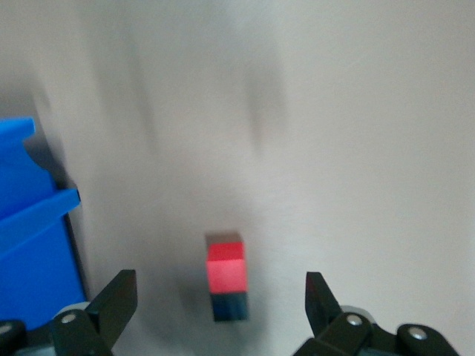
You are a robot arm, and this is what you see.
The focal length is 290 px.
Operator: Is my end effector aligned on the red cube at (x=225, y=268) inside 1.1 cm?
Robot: No
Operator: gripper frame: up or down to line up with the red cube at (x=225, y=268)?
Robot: down
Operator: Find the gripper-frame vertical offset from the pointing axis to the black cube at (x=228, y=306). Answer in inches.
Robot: down: 2.4
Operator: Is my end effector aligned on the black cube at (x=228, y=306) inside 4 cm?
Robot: No
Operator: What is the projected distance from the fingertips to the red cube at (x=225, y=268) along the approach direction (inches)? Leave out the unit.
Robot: 3.4
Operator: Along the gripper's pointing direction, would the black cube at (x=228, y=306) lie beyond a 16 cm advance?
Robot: No
